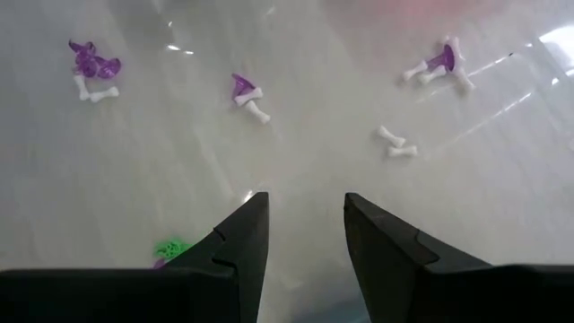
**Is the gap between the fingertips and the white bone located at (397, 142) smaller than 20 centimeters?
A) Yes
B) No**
A)

